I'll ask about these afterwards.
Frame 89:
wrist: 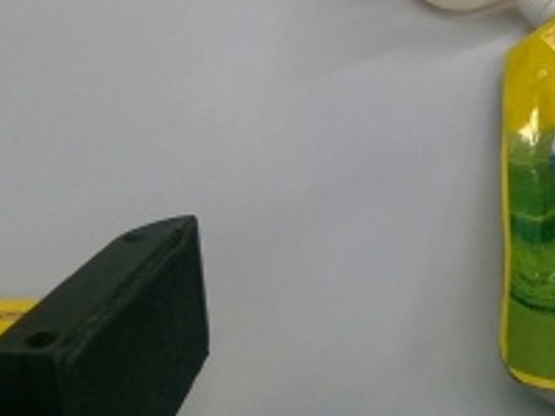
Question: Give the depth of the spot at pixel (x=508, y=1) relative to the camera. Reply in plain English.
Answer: It's about 26.8 centimetres away.

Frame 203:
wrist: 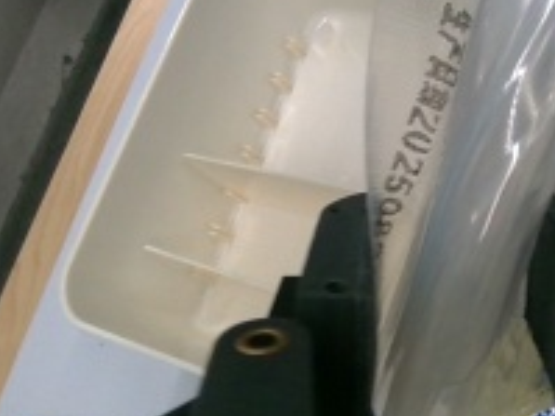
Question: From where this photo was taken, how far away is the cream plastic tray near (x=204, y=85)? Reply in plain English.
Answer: The depth is 33.5 centimetres.

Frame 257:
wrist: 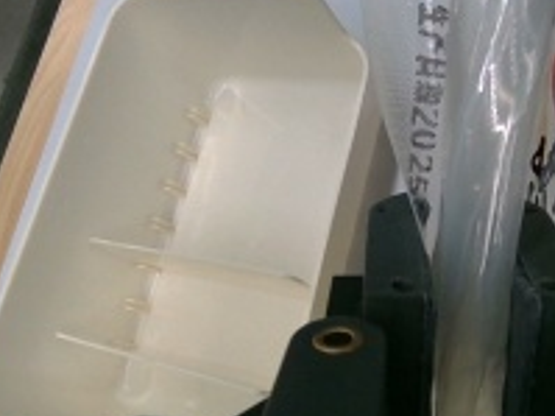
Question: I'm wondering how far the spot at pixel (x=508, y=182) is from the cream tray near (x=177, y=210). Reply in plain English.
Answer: Around 32.9 centimetres.

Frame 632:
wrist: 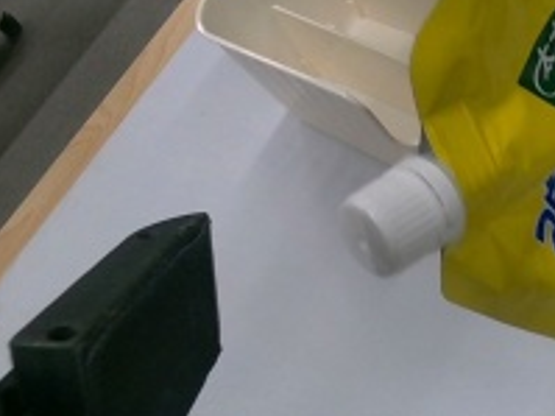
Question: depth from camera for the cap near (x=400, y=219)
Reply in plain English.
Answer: About 11.8 centimetres.

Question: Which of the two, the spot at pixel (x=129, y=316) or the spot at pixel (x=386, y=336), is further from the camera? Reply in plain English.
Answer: I think the spot at pixel (x=386, y=336).

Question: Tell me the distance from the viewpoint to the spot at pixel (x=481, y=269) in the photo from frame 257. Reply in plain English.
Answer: Somewhere near 8.4 centimetres.

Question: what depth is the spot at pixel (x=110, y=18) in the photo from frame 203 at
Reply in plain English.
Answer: It's about 151.1 centimetres away.

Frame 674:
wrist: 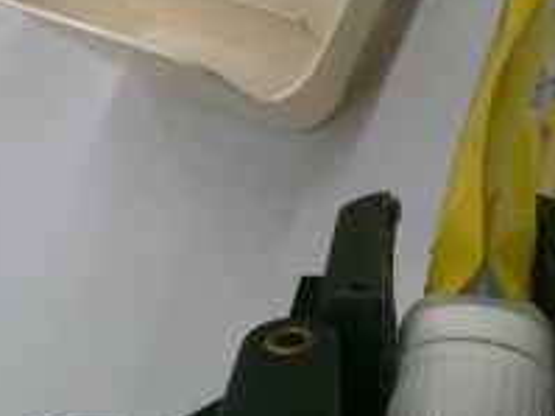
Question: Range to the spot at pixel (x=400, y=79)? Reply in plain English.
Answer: The camera is 28.2 centimetres from the spot at pixel (x=400, y=79).

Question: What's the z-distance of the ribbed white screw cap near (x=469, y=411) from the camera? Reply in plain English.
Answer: Roughly 6.8 centimetres.

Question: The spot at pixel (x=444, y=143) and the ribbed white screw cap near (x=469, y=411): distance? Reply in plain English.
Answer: Looks like 21.3 centimetres.

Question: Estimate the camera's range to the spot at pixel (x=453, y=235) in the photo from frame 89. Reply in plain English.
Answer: It's 19.0 centimetres away.

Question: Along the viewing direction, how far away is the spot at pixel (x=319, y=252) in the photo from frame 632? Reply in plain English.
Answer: Its depth is about 33.2 centimetres.

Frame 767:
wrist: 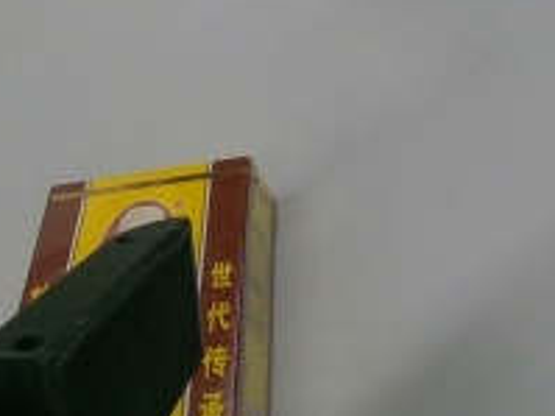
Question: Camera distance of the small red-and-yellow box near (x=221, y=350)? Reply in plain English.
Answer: Looks like 14.2 centimetres.

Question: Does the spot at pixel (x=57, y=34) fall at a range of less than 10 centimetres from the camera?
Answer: no

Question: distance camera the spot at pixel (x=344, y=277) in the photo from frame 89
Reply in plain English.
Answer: About 18.4 centimetres.

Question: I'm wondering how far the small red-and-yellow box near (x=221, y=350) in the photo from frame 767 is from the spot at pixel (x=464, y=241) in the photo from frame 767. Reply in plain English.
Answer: My estimate is 7.0 centimetres.

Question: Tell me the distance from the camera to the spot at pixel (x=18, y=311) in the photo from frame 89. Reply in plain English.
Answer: About 16.1 centimetres from the camera.

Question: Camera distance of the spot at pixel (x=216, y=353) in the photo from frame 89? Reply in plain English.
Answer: Close to 17.2 centimetres.

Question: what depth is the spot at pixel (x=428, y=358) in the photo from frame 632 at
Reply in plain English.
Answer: Around 27.8 centimetres.

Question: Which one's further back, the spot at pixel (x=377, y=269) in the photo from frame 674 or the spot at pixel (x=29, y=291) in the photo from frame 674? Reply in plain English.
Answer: The spot at pixel (x=29, y=291) in the photo from frame 674 is the farther one.

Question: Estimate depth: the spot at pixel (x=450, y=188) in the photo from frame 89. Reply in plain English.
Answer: Its depth is about 20.4 centimetres.

